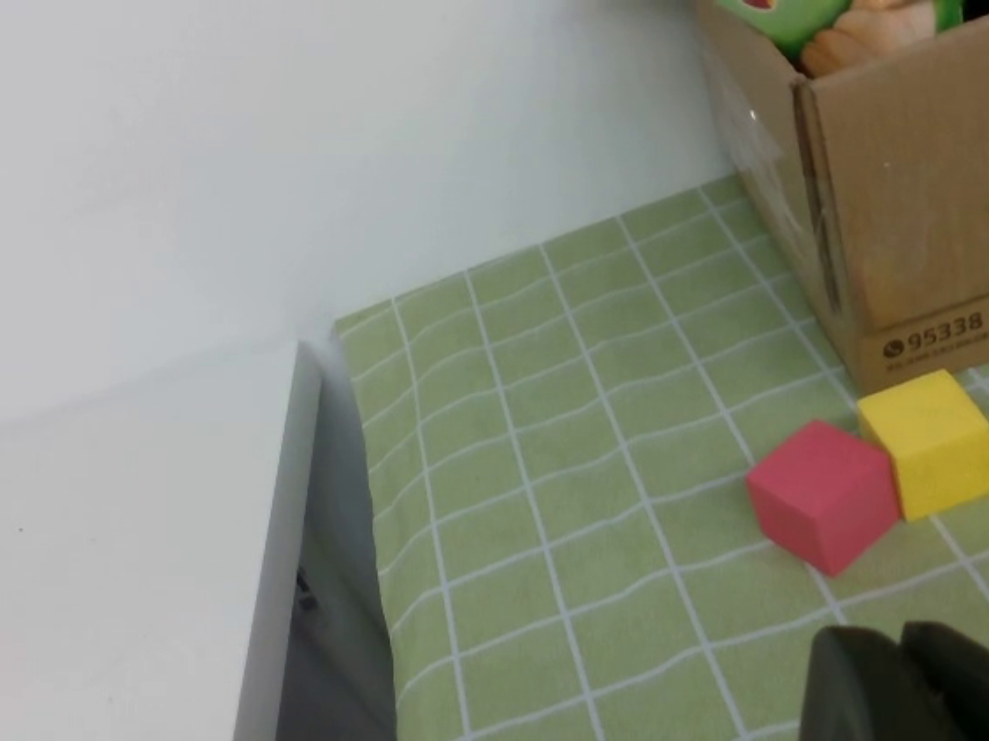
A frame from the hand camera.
In the actual world, the yellow cube at pixel (931,445) is how far from the red cube at pixel (819,497) (centimetres)? Number only.
4.7
Planning a pinch grasp: is the yellow cube at pixel (931,445) narrower than the 2 centimetres finger gap?
Nope.
